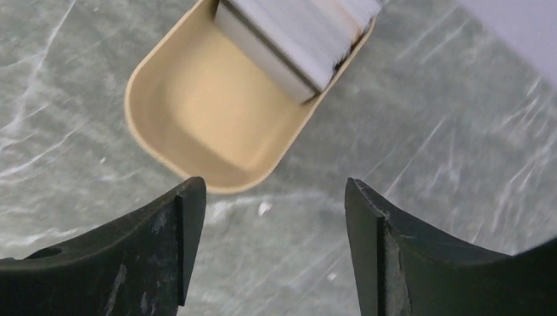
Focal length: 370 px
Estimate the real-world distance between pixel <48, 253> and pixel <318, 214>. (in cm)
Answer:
Just about 22.4 cm.
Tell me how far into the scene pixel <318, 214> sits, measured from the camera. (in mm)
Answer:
Depth: 288 mm.
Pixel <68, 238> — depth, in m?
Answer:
It's about 0.241 m away.
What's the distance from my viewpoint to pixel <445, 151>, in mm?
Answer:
I'd say 323 mm.
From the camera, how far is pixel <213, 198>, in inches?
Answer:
It's 10.5 in away.
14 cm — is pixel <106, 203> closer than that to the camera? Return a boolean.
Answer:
false
